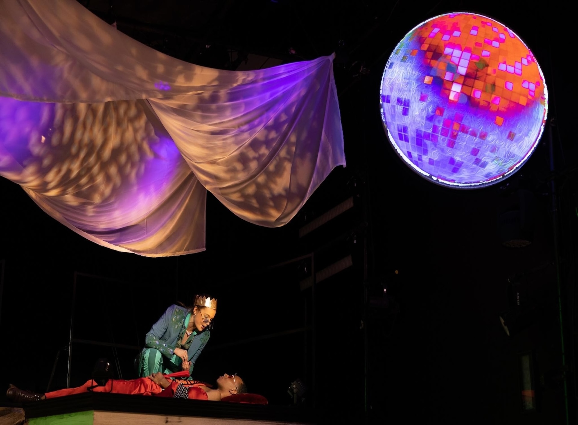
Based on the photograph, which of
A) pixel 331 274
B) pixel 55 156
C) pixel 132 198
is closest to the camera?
pixel 55 156

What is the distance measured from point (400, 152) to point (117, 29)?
2.76m

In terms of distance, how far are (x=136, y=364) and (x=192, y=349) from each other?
1.38ft

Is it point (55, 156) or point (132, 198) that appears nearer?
point (55, 156)

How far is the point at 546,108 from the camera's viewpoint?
2854 mm

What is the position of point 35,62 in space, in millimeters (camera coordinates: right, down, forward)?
(-1056, -626, 2795)

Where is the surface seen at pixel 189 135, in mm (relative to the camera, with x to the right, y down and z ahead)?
(-513, -397, 3465)

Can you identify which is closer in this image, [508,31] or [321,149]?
[508,31]

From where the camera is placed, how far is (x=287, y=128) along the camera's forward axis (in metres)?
3.66

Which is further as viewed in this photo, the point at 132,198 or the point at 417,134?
the point at 132,198

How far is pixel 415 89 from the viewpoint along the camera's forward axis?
290 centimetres

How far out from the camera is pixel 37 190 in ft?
11.8

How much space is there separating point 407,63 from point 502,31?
425 mm

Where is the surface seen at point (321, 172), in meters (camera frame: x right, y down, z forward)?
(0.18, -0.22, 3.71)

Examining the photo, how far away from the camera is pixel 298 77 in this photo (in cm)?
373

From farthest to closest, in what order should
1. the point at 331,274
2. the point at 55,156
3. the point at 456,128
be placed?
the point at 331,274, the point at 55,156, the point at 456,128

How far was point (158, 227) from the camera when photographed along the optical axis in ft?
14.7

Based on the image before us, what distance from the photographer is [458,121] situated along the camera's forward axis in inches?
108

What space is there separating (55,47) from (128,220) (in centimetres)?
160

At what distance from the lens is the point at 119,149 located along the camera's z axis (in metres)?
3.82

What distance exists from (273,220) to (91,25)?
4.60ft

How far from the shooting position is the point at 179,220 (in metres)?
4.62

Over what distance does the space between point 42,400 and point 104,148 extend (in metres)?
1.39
